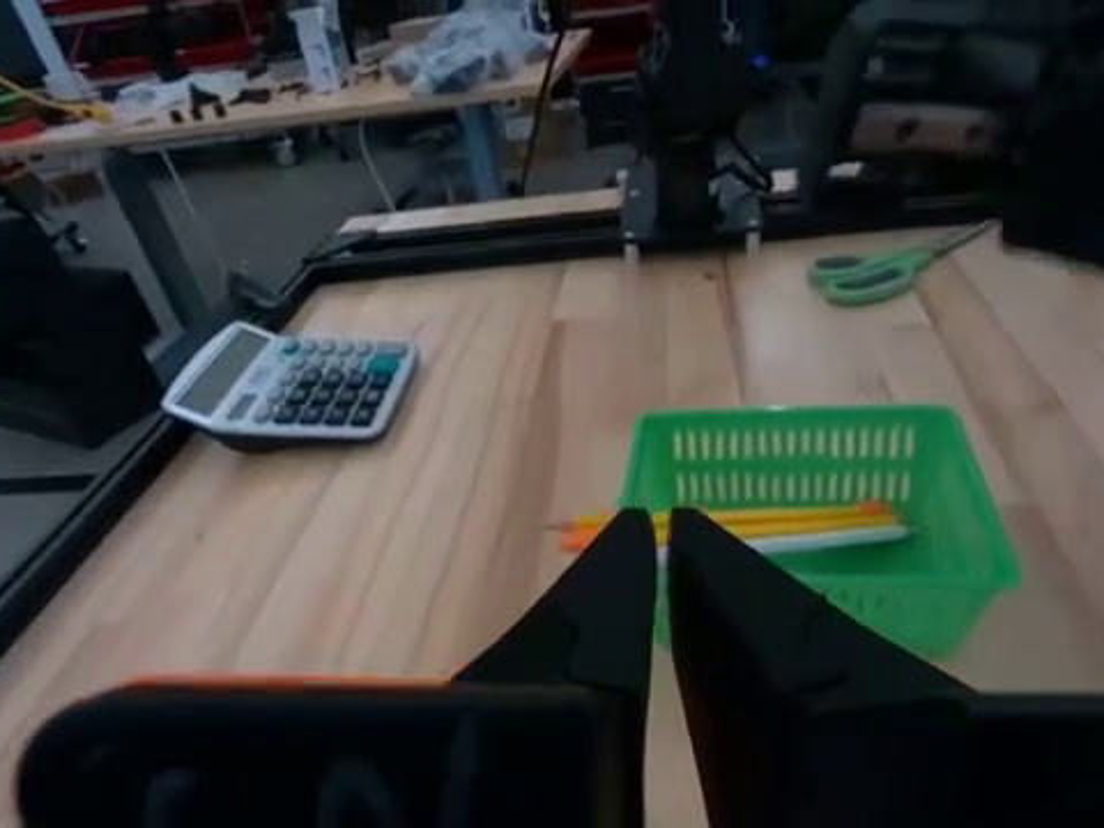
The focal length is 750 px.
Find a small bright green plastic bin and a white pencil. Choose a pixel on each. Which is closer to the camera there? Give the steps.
Small bright green plastic bin: at (732, 458), depth ≈ 37.8 cm
White pencil: at (831, 541), depth ≈ 33.3 cm
Depths: 33.3 < 37.8
Closer to the camera: white pencil
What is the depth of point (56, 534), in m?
0.43
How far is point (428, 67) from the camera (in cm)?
178.8
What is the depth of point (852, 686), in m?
0.06
